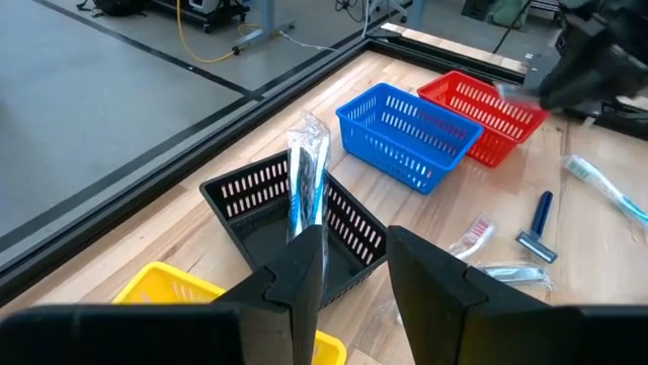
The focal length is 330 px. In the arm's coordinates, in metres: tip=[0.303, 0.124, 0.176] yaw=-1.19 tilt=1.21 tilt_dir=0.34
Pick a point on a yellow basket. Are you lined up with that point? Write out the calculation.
Yellow basket: at (163, 285)
Going straight down, the gripper lands: below the image
Error right in the image ~ -0.117 m
Error up in the image ~ 0.063 m
Image right, in the arm's axes = (cos(yaw), sin(yaw)) = (cos(-1.19), sin(-1.19)) = (0.372, -0.928)
Image up, in the arm's axes = (-sin(yaw), cos(yaw)) = (0.928, 0.372)
Move = error right * image right + error up * image up = -0.117 * (0.372, -0.928) + 0.063 * (0.928, 0.372) = (0.015, 0.132) m
Goal = tip + move = (0.303, 0.124) + (0.015, 0.132) = (0.318, 0.256) m
Length of the move = sqrt(0.015**2 + 0.132**2) = 0.133 m
Lined up (within 0.02 m)? 0.133 >= 0.02, so no
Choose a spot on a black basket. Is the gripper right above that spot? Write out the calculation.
Black basket: at (246, 194)
Going straight down, the gripper lands: below the image
Error right in the image ~ -0.077 m
Error up in the image ~ 0.173 m
Image right, in the arm's axes = (cos(yaw), sin(yaw)) = (cos(-1.19), sin(-1.19)) = (0.372, -0.928)
Image up, in the arm's axes = (-sin(yaw), cos(yaw)) = (0.928, 0.372)
Move = error right * image right + error up * image up = -0.077 * (0.372, -0.928) + 0.173 * (0.928, 0.372) = (0.132, 0.136) m
Goal = tip + move = (0.303, 0.124) + (0.132, 0.136) = (0.435, 0.260) m
Length of the move = sqrt(0.132**2 + 0.136**2) = 0.190 m
Lined up (within 0.02 m)? 0.190 >= 0.02, so no
